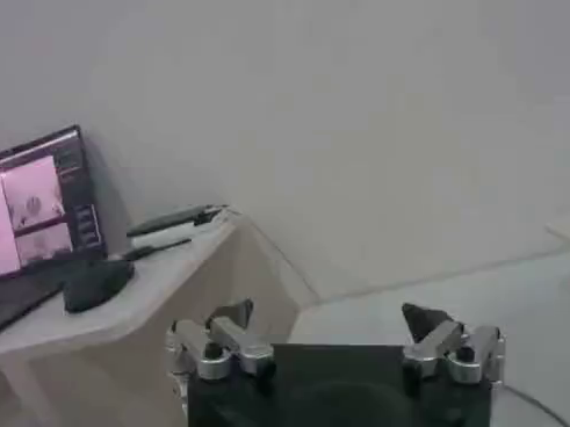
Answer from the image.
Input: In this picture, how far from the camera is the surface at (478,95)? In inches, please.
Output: 22.1 inches
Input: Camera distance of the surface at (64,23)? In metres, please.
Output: 0.693 metres
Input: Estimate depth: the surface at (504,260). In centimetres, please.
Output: 61.7 centimetres
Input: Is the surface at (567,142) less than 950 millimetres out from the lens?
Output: Yes
